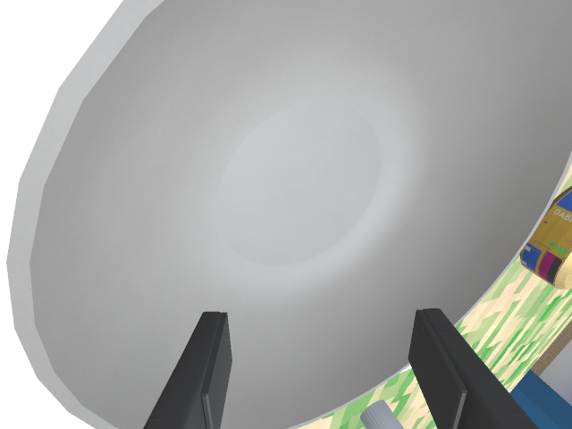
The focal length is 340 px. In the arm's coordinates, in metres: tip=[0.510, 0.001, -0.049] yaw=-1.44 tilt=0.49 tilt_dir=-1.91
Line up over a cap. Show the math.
Cap: pixel (380, 416)
Going straight down, the gripper lands at: (267, 253)
Offset right in the picture ≈ 0.093 m
Offset up in the picture ≈ -0.225 m
Picture right, in the arm's axes = (cos(yaw), sin(yaw)) = (cos(-1.44), sin(-1.44)) = (0.130, -0.991)
Picture up, in the arm's axes = (-sin(yaw), cos(yaw)) = (0.991, 0.130)
Move = offset right × picture right + offset up × picture up = 0.093 × (0.130, -0.991) + (-0.225) × (0.991, 0.130) = (-0.211, -0.121) m
Target = tip + move = (0.510, 0.001) + (-0.211, -0.121) = (0.299, -0.120) m
Distance to move = √((-0.211)² + (-0.121)²) = 0.243 m
Already lined up (within 0.02 m)? 0.243 ≥ 0.02, so no
